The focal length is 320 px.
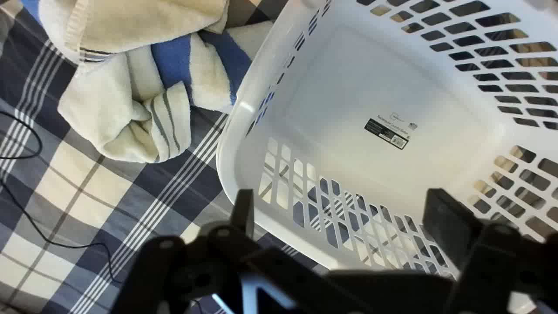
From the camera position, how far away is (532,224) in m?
0.617

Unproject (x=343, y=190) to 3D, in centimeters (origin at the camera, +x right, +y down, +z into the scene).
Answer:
(12.9, 6.5, 66.5)

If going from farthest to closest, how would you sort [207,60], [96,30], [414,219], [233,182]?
1. [414,219]
2. [207,60]
3. [96,30]
4. [233,182]

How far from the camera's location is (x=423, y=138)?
25.83 inches

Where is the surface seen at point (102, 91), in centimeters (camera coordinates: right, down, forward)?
(-27.1, -10.3, 48.5)

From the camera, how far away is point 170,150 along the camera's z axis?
0.561m

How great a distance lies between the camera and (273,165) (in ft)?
1.861

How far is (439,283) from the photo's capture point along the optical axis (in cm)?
9.2

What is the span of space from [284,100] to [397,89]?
0.717ft

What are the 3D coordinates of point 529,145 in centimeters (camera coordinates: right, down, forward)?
(47.4, -2.6, 61.3)

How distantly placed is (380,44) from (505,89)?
22.6cm

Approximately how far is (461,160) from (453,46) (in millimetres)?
258

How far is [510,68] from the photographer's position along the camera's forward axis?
0.495 meters

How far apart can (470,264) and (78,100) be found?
22.53 inches

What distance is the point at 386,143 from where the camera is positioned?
25.96 inches

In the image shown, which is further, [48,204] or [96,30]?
[48,204]

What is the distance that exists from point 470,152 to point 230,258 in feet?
2.315

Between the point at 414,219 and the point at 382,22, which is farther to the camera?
the point at 414,219

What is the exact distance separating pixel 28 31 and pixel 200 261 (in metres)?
0.658

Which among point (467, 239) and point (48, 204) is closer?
point (467, 239)

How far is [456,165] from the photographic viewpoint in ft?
2.245

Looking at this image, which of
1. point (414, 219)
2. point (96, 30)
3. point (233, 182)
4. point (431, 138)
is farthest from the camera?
point (414, 219)

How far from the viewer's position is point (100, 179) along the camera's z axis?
69.1 cm
